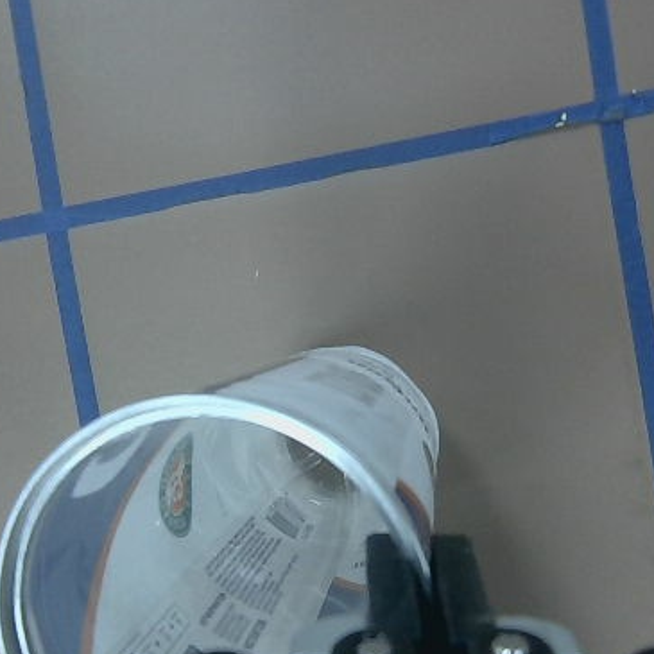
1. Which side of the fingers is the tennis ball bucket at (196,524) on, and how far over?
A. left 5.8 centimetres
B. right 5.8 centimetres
A. left 5.8 centimetres
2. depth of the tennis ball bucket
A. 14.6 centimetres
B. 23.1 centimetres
B. 23.1 centimetres
